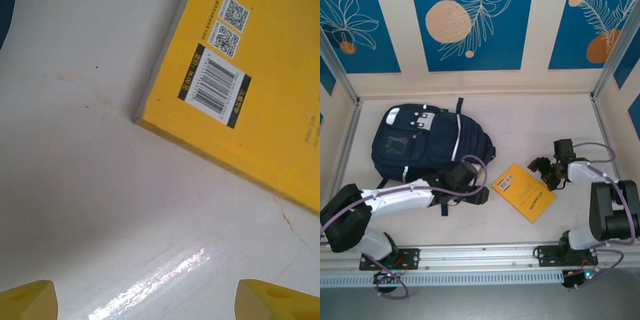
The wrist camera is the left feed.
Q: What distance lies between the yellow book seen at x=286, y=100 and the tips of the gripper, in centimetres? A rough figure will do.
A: 16 cm.
